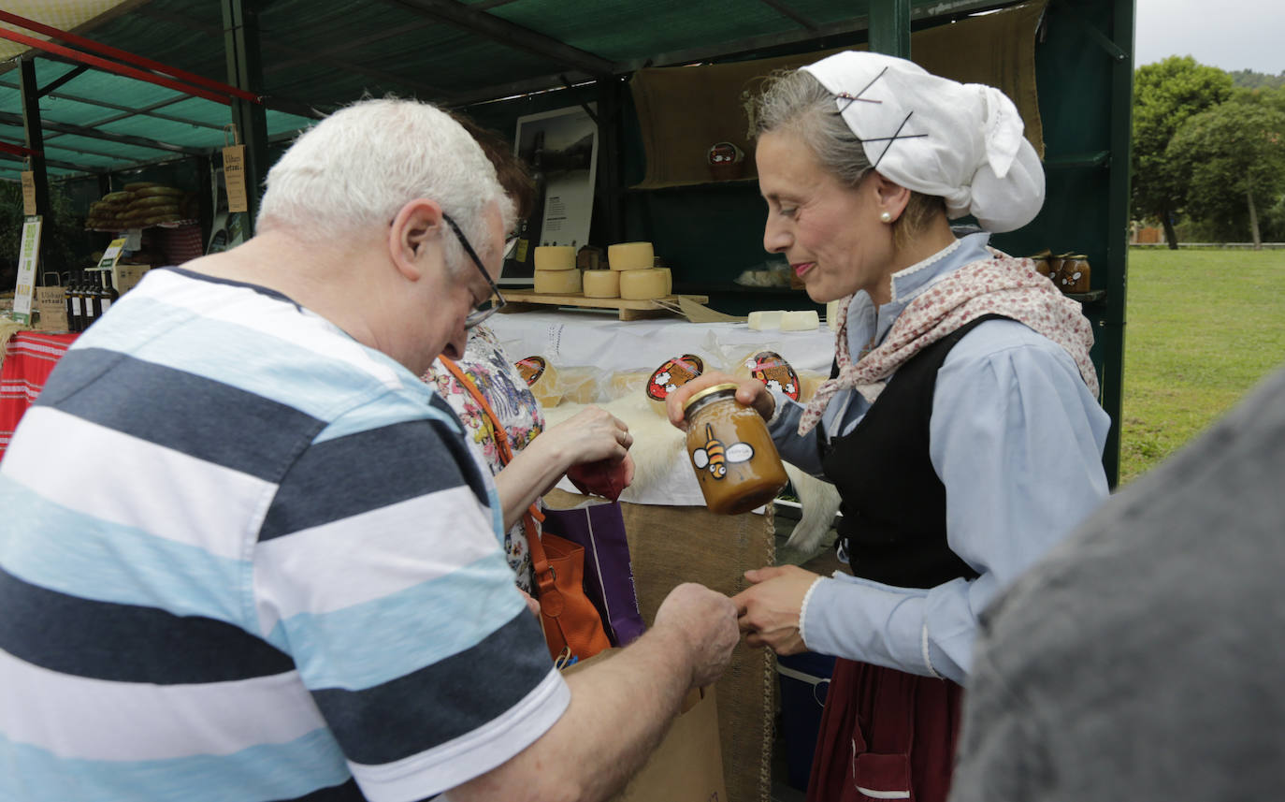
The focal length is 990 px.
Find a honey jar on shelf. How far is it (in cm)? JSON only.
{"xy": [731, 451], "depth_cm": 88.1}
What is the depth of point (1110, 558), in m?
0.31
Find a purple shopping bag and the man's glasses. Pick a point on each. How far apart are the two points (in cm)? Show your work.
Purple shopping bag: at (603, 563), depth ≈ 109.6 cm
Man's glasses: at (495, 289), depth ≈ 81.1 cm
Gap in the image plane ≈ 28.2 cm
Depth gap = 109.6 - 81.1 = 28.5 cm
Straight-line distance = √(gap in the image plane² + depth gap²) = √(28.2² + 28.5²) = 40.1 cm
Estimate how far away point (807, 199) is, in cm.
85.0
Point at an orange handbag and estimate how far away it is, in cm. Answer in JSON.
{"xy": [549, 564], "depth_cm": 101.5}
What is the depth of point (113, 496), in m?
0.54
